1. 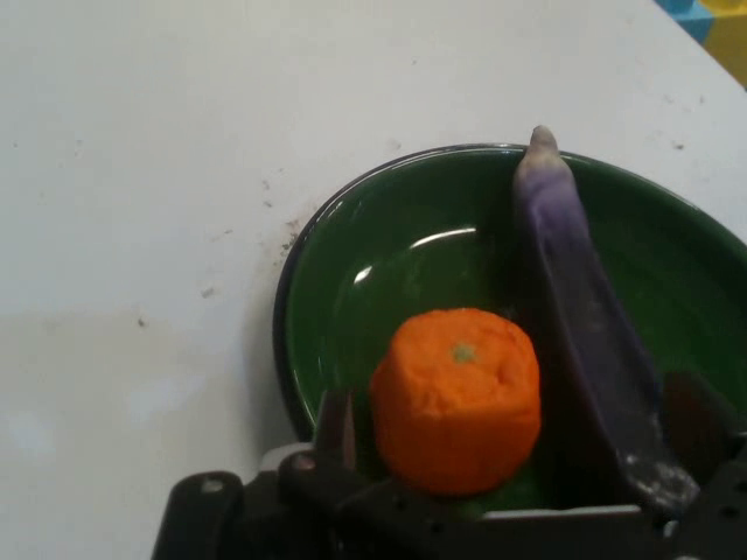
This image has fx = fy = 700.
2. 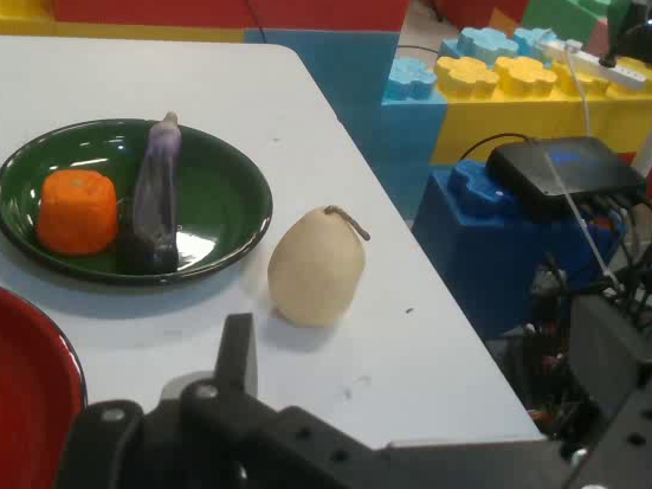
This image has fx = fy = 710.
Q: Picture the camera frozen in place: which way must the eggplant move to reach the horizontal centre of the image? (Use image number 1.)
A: left
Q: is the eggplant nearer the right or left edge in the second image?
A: left
